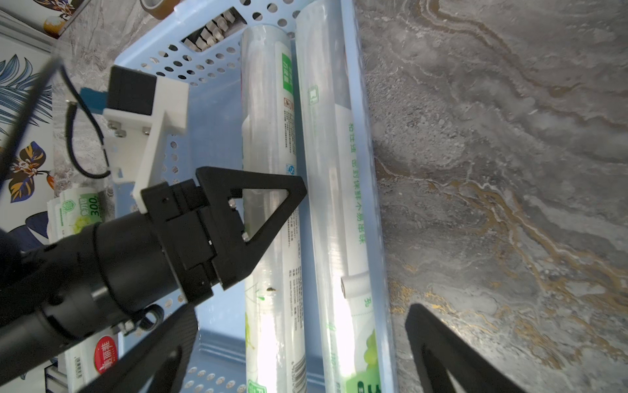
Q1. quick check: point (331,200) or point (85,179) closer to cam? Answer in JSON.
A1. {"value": "point (331,200)"}

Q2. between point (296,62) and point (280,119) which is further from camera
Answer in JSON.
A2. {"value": "point (296,62)"}

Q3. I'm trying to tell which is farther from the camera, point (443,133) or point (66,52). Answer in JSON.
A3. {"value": "point (66,52)"}

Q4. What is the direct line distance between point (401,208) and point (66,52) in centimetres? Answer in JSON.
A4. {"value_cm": 78.2}

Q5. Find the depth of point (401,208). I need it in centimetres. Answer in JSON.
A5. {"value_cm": 18.2}

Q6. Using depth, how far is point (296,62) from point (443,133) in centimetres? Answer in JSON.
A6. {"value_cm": 14.5}

